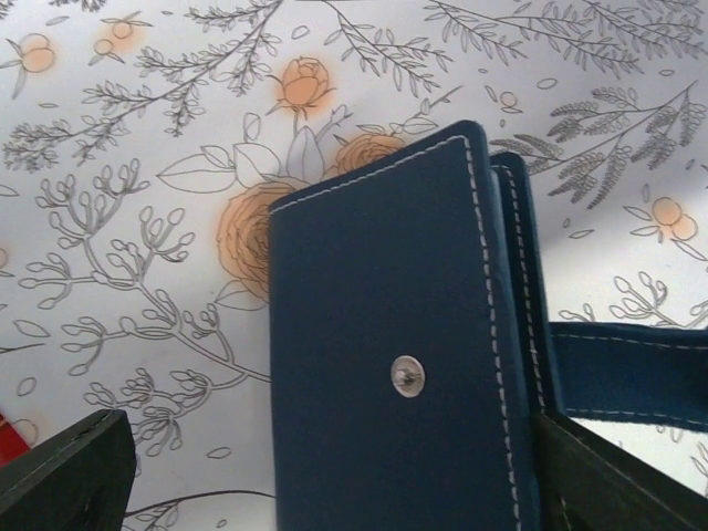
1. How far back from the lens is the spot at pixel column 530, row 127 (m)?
0.174m
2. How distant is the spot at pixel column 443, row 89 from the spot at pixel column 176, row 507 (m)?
0.162m
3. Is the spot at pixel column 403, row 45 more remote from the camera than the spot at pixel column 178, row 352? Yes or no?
yes
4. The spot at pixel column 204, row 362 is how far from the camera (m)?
0.145m
